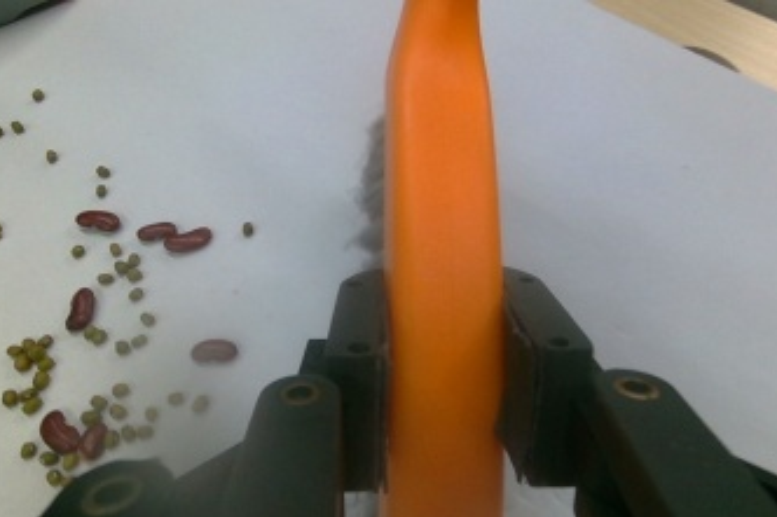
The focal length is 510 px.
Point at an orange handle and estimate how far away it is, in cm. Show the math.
Location: (441, 504)
Edge pixels: (387, 280), (502, 280)
Apparent size = 502 − 387 = 115 px
Physical size ≈ 2.0 cm
Depth = focal length × physical size ÷ apparent size = 510 × 2.0 ÷ 115 = 8.9 cm
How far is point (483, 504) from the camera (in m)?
0.089
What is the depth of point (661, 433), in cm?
6.0
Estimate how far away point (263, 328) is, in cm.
17.9
